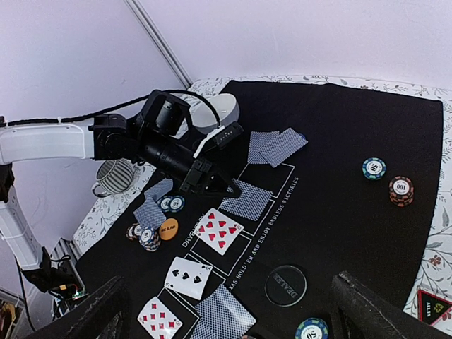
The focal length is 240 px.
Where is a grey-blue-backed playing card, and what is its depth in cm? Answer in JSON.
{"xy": [289, 141], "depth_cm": 46.3}
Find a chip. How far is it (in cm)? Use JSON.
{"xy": [313, 328], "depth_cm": 23.2}
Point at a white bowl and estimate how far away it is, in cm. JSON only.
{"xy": [224, 104], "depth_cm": 56.4}
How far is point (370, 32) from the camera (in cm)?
38.8
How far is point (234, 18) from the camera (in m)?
0.56
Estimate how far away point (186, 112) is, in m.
0.38
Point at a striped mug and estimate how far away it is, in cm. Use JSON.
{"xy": [115, 173], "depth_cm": 58.9}
